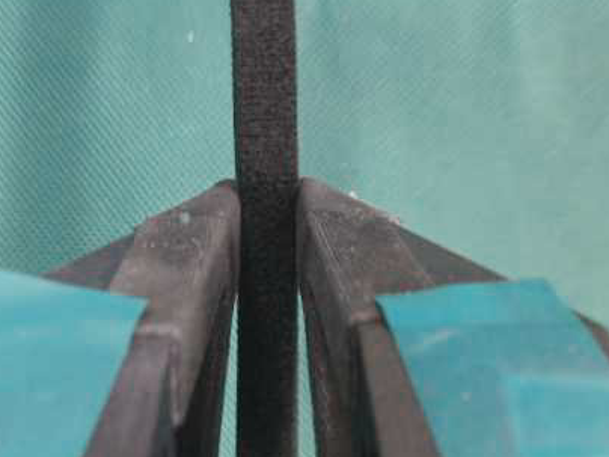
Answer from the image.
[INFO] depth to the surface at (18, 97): 222 mm
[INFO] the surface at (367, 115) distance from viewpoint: 227 mm
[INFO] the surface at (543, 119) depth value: 229 mm
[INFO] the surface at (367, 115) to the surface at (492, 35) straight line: 35 mm
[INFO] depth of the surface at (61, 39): 222 mm
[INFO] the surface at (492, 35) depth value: 229 mm
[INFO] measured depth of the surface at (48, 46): 222 mm
